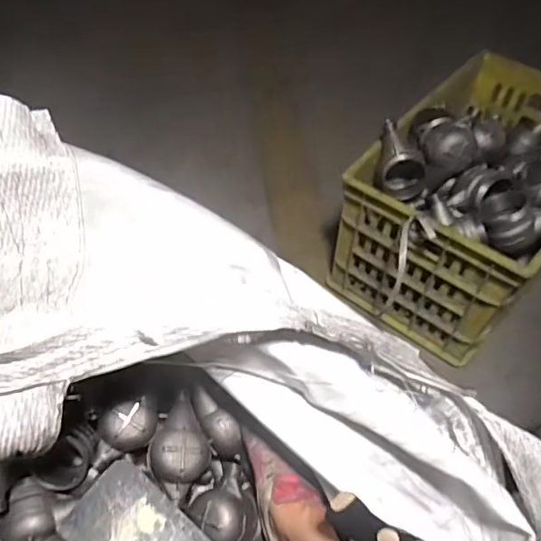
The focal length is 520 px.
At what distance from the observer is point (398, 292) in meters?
1.044

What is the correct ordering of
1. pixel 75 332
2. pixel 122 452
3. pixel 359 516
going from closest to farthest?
1. pixel 359 516
2. pixel 75 332
3. pixel 122 452

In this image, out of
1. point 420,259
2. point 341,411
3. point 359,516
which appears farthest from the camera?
point 420,259

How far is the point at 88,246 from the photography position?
0.560 m

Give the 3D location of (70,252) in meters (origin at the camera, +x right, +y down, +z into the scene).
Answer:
(-0.217, -0.018, 0.557)

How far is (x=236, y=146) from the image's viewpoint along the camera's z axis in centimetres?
145.1

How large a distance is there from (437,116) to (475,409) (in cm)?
63.5

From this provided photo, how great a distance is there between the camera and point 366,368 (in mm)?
574

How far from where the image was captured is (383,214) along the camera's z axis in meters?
0.944

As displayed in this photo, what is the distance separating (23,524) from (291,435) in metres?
0.362

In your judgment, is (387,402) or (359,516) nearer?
(359,516)

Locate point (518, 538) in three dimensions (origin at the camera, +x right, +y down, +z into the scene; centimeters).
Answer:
(29.2, 31.8, 60.0)

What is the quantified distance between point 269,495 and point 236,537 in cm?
7.6

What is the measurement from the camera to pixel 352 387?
563 mm

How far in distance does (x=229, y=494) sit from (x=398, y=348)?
0.286m

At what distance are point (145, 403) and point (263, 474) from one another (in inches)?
7.41

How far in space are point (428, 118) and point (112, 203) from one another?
27.55 inches

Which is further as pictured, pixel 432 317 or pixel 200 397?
pixel 432 317

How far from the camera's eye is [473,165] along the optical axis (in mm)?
966

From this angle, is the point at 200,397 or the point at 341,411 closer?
the point at 341,411

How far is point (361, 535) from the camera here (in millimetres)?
432

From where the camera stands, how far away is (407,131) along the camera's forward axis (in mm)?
1046

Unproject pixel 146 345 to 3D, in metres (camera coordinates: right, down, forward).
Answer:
(-0.122, 0.075, 0.501)
